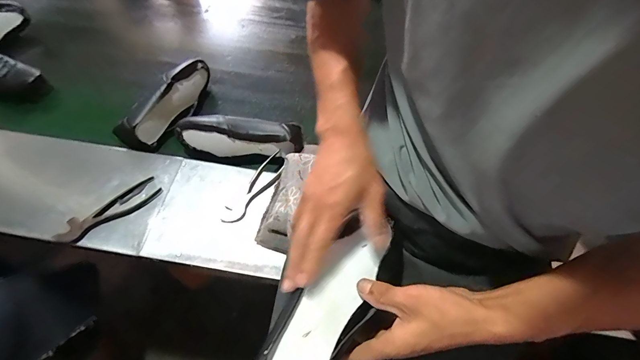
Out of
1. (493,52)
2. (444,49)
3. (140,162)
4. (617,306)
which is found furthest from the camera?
(140,162)

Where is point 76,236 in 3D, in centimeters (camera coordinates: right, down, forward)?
(-46.2, 10.8, 59.0)

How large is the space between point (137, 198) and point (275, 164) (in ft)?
0.951

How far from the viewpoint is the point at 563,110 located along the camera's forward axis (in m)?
0.215

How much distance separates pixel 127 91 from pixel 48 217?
433 millimetres

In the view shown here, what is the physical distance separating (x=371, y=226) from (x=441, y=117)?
139 mm

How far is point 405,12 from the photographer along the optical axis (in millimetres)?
279

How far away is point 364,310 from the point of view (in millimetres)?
353

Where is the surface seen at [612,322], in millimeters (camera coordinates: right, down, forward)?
(271, 132, 288)

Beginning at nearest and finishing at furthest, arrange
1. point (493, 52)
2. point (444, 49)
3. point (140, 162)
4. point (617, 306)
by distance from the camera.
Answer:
point (493, 52)
point (444, 49)
point (617, 306)
point (140, 162)

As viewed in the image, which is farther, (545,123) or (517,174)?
(517,174)

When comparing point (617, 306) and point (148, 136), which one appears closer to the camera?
point (617, 306)

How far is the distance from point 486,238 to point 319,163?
214 mm

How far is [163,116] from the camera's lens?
0.728 metres

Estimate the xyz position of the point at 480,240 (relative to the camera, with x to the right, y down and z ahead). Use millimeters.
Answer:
(190, 71, 370)

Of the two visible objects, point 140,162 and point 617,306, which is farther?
point 140,162

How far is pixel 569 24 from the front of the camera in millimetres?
186

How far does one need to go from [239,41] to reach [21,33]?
61.5 cm

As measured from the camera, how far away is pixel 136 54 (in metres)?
1.219

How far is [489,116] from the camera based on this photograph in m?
0.255

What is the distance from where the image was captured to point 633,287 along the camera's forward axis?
0.285 metres

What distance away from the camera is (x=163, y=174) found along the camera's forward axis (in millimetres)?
668

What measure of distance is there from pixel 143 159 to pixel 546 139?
28.62 inches
